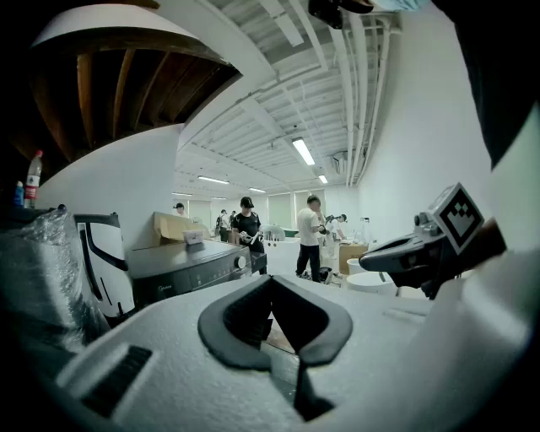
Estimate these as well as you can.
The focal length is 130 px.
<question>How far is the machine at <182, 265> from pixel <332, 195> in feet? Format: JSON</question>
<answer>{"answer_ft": 18.8}</answer>
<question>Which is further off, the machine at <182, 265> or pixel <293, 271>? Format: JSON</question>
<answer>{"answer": "pixel <293, 271>"}</answer>
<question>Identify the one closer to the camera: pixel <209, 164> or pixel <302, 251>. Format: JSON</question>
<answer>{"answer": "pixel <302, 251>"}</answer>
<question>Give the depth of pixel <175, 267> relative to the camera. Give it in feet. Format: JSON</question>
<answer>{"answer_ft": 1.3}</answer>
